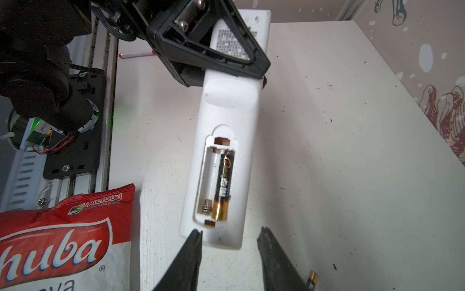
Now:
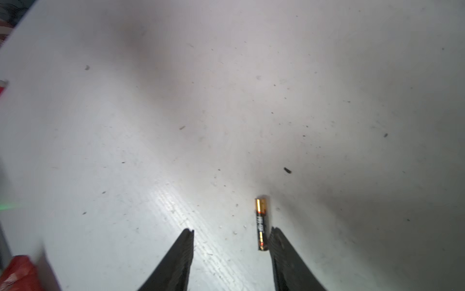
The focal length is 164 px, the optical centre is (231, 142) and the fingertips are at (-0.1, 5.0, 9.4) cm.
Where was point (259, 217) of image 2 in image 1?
[311, 283]
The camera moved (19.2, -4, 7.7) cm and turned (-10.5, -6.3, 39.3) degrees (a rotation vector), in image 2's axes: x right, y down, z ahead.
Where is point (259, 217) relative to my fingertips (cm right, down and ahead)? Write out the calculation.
Match in image 1: (311, 283)
Lens distortion: small
With the camera's turn undone = (311, 283) rotated by (10.5, 6.3, -39.3) degrees = (387, 166)
Parallax in x = 387 - 259 = 128 px
Pixels from centre = 387 - 231 = 156 px
Depth = (focal length * move right - pixels from centre * move ahead) / parallax = (164 * 19.2 - 156 * 7.7) / 128 = (3148.8 - 1201.2) / 128 = 1947.6 / 128 = 15.2 cm
Right of the camera ≈ 2.6 cm
Down from the camera ≈ 6.4 cm
From the fingertips = (right, down, depth) - fingertips = (2.6, 6.4, 15.2) - (-0.1, 5.0, 9.4) = (2.7, 1.4, 5.8) cm
Between the fingers? no
